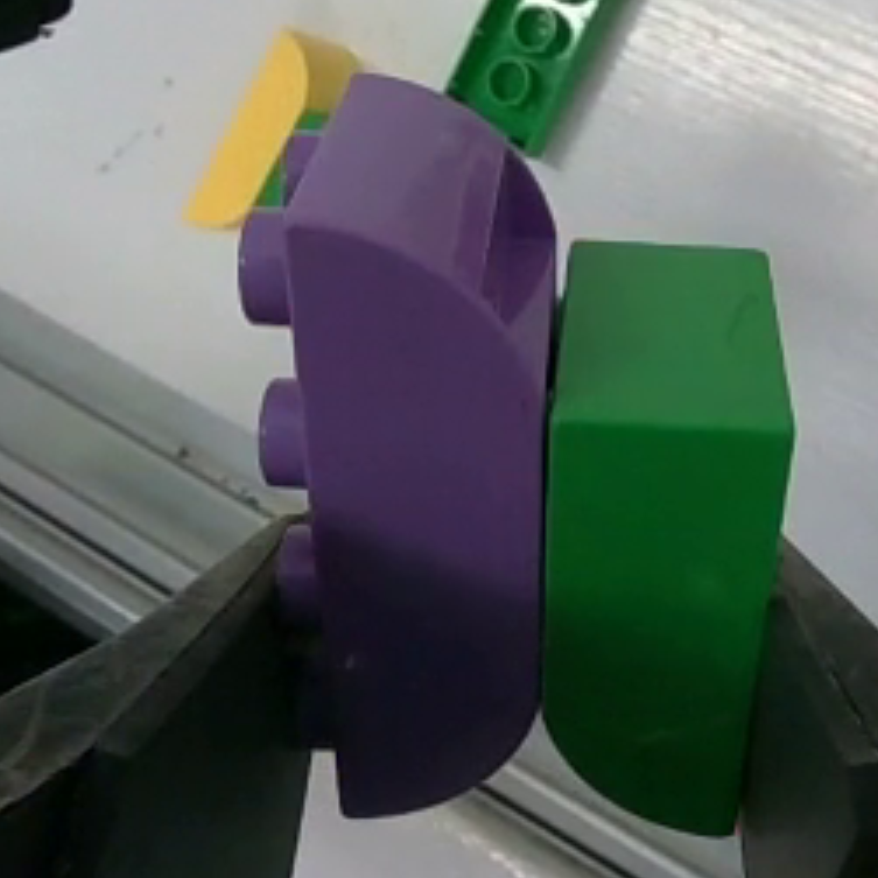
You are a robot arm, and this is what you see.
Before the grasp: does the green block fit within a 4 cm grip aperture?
yes
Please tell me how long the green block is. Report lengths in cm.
5.3 cm
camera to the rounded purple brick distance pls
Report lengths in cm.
10.9 cm
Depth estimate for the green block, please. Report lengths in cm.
11.1 cm
